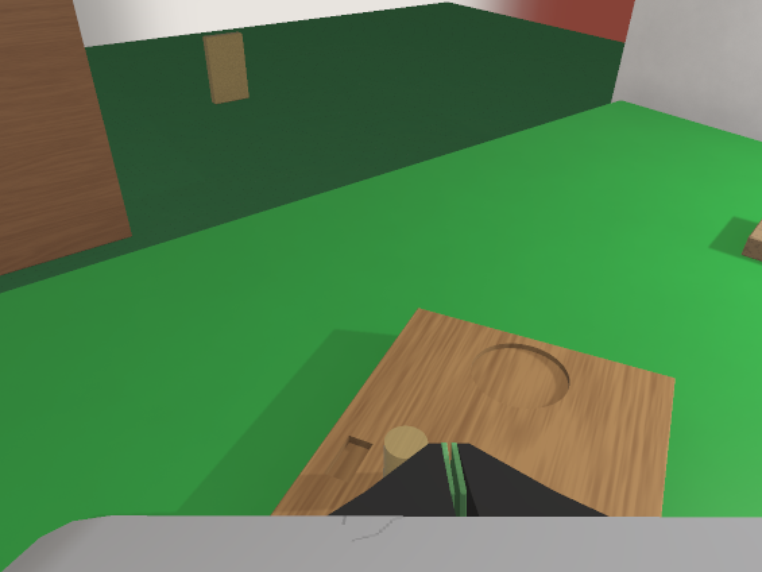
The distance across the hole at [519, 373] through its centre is 2 in.
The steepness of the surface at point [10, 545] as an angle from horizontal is 0°.
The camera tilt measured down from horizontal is 33°.
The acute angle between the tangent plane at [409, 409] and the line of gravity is 90°.
